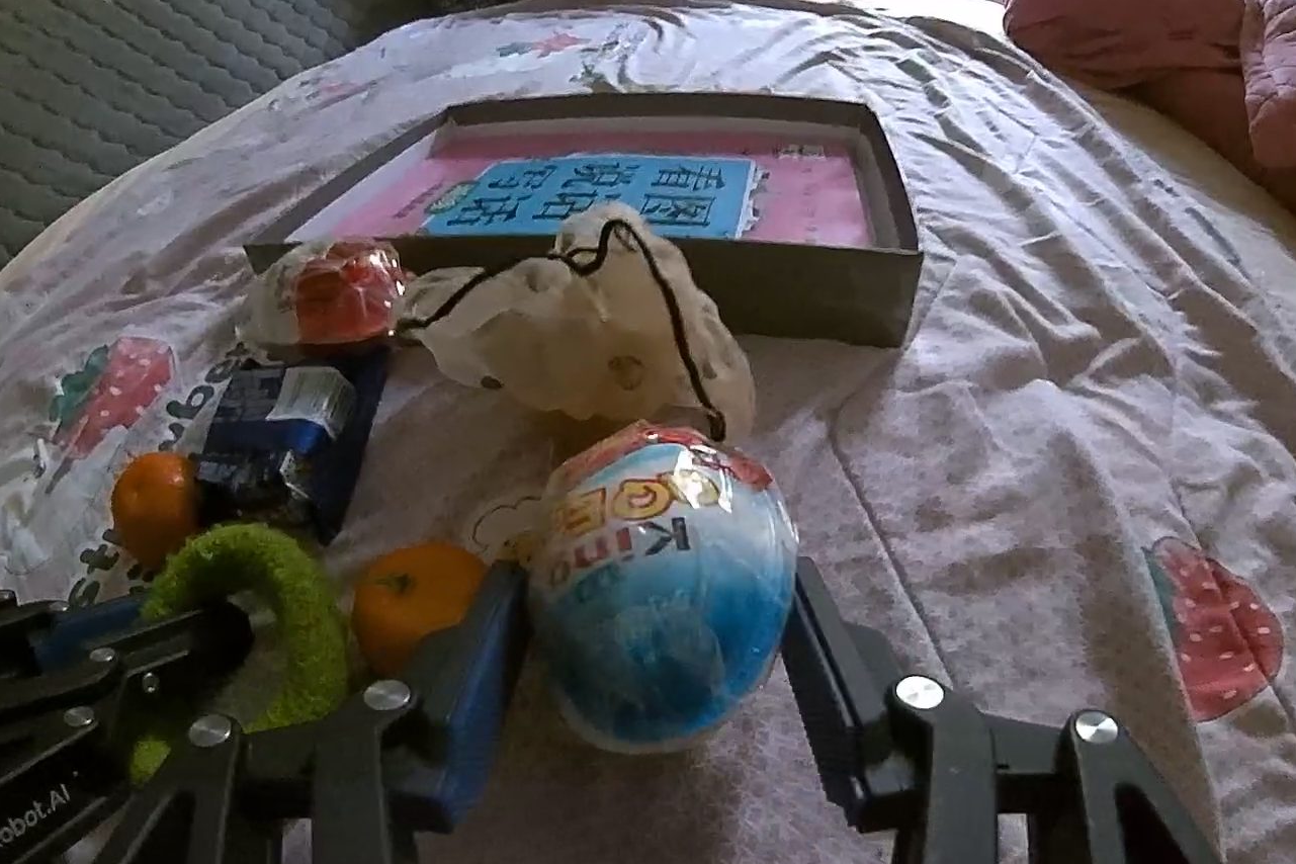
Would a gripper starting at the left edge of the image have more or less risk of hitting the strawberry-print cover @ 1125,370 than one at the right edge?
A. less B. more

A

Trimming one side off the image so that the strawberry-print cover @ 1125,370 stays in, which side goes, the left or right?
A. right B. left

B

